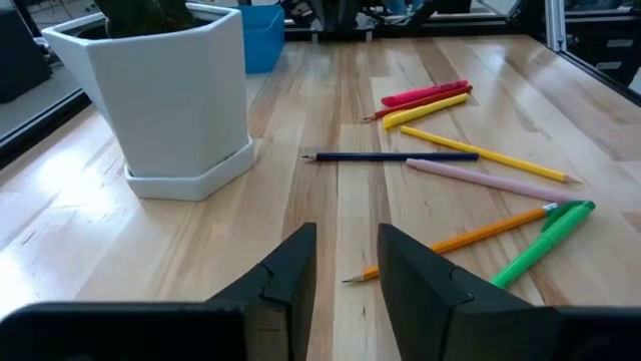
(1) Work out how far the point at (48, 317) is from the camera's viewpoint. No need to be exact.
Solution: In camera coordinates, the point at (48, 317) has a depth of 0.03 meters.
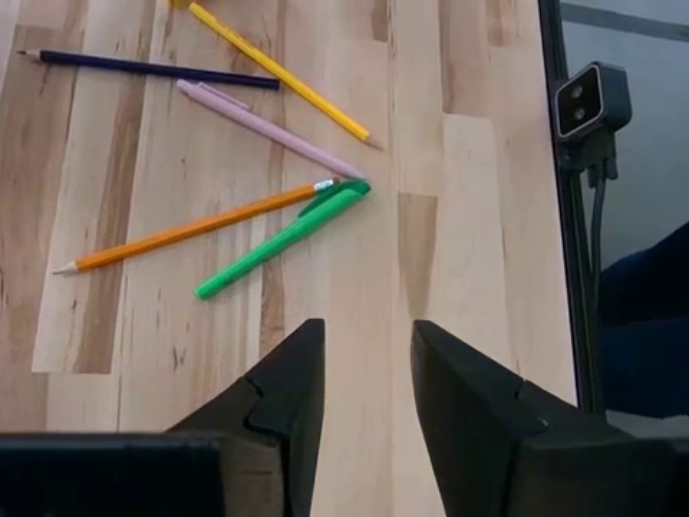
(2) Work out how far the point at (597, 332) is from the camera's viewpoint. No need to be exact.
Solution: In camera coordinates, the point at (597, 332) has a depth of 0.36 meters.
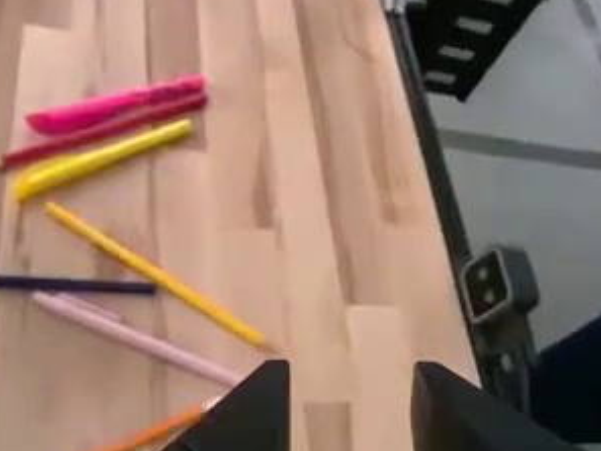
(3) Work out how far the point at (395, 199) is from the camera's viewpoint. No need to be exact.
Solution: In camera coordinates, the point at (395, 199) has a depth of 0.53 meters.
